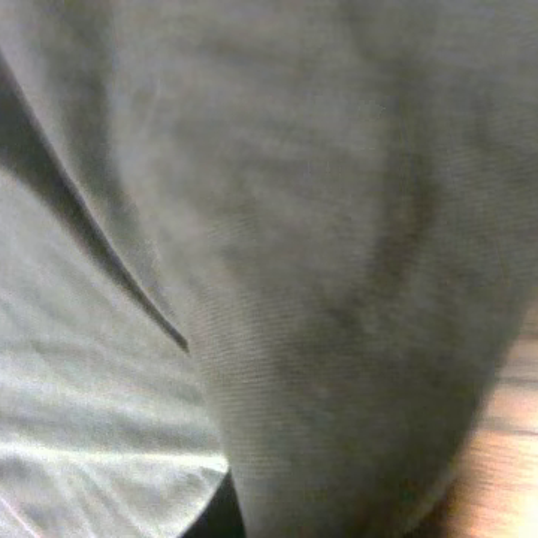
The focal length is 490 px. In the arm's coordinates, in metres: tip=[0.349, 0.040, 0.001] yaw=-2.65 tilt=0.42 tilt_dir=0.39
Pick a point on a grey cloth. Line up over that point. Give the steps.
Grey cloth: pixel (205, 217)
Going straight down, the gripper lands at: (319, 412)
Gap right in the image ~ -0.022 m
Gap up in the image ~ 0.042 m
Image right, in the arm's axes = (cos(yaw), sin(yaw)) = (cos(-2.65), sin(-2.65)) = (-0.882, -0.472)
Image up, in the arm's axes = (-sin(yaw), cos(yaw)) = (0.472, -0.882)
Move = gap right * image right + gap up * image up = -0.022 * (-0.882, -0.472) + 0.042 * (0.472, -0.882) = (0.039, -0.027) m
Target = tip + move = (0.349, 0.040) + (0.039, -0.027) = (0.388, 0.013) m
Distance to move = sqrt(0.039**2 + (-0.027)**2) = 0.047 m
Lined up before the move (within 0.02 m)? 0.047 >= 0.02, so no
